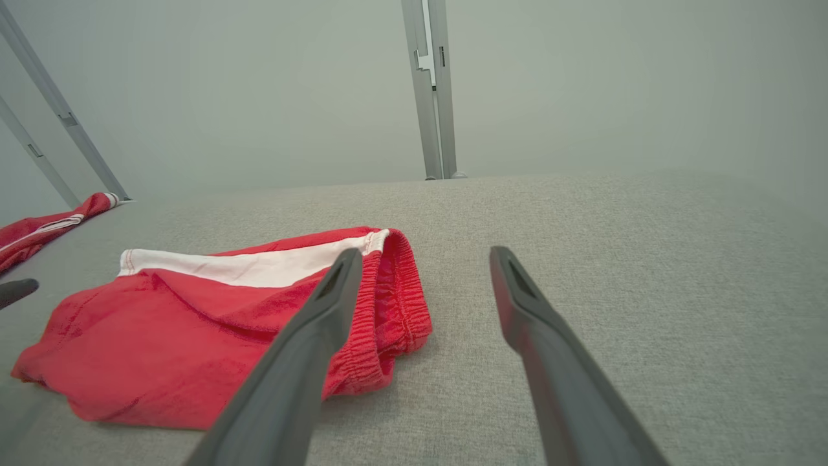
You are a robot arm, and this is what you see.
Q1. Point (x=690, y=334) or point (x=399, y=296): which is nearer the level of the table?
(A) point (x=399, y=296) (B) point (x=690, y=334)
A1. B

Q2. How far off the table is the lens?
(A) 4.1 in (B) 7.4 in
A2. B

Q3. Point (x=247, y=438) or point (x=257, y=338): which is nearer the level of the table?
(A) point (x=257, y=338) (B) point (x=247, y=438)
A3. A

